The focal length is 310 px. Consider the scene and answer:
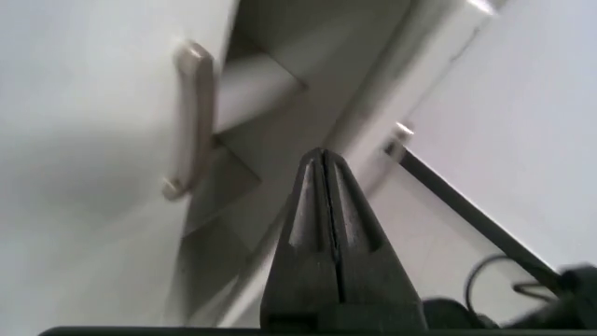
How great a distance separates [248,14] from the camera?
373mm
